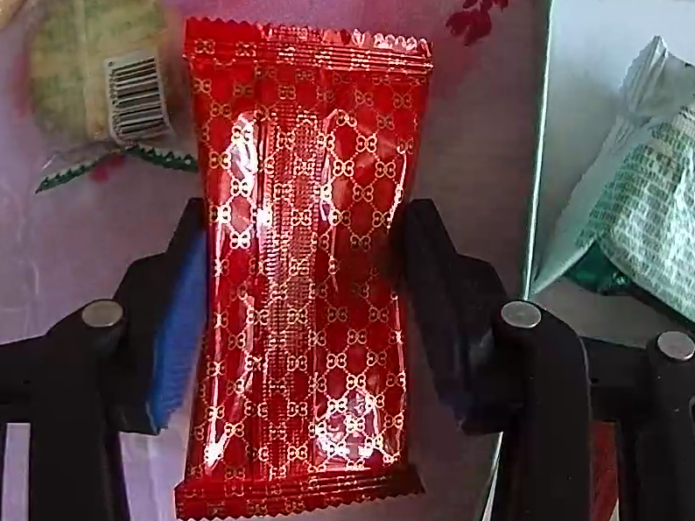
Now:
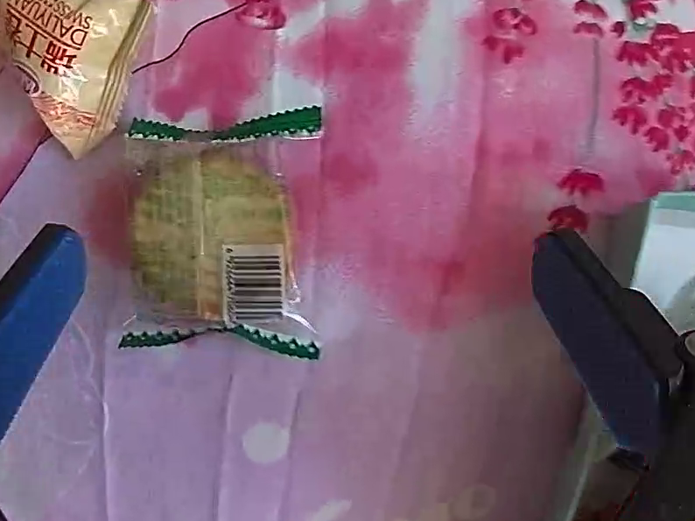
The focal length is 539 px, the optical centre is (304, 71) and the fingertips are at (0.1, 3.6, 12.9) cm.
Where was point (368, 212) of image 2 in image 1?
[256, 11]
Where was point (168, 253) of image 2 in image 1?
[61, 82]
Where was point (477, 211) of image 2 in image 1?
out of view
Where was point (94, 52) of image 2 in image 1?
out of view
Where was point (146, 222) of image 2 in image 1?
[42, 58]
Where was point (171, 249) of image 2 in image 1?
[63, 78]
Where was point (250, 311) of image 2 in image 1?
[134, 122]
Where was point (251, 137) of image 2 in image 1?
out of view
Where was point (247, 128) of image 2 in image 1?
out of view
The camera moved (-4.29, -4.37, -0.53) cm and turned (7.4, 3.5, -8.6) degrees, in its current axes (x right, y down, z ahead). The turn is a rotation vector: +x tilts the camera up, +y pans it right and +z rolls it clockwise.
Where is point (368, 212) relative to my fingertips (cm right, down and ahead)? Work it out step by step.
In image 1: (256, 11)
Lens distortion: small
Corrected for the turn = (256, 11) rotated by (-7.4, -3.5, 8.6) degrees = (227, 71)
Shift in x = 227 − 368 = -141 px
Pixels from centre = 227 − 304 = -77 px
Depth = (focal length × move right − pixels from centre × move ahead) / shift = (539 × (-4.29) − (-77) × (-0.53)) / (-141) = (-2312.31 − 40.81) / (-141) = -2353.12 / (-141) = 16.7 cm
Right of the camera = (x − centre x) × depth / focal length = (368 − 304) × 16.7 / 539 = 2.0 cm
Down from the camera = (y − centre y) × depth / focal length = (212 − 71) × 16.7 / 539 = 4.4 cm
Offset = (right, down, depth) − fingertips = (2.0, 4.4, 16.7) − (0.1, 3.6, 12.9) = (1.9, 0.8, 3.8) cm
Would the fingertips close on that exact spot? no
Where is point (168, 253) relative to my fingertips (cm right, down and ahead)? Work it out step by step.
In image 1: (61, 82)
Lens distortion: large, but it has little effect on this depth
Corrected for the turn = (61, 82) rotated by (-7.4, -3.5, 8.6) degrees = (14, 113)
Shift in x = 14 − 168 = -154 px
Pixels from centre = 14 − 304 = -290 px
Depth = (focal length × move right − pixels from centre × move ahead) / shift = (539 × (-4.29) − (-290) × (-0.53)) / (-154) = (-2312.31 − 153.7) / (-154) = -2466.01 / (-154) = 16.0 cm
Right of the camera ≈ -4.3 cm
Down from the camera ≈ 5.7 cm
Offset = (right, down, depth) − fingertips = (-4.3, 5.7, 16.0) − (0.1, 3.6, 12.9) = (-4.4, 2.1, 3.1) cm
Would the fingertips close on that exact spot? no
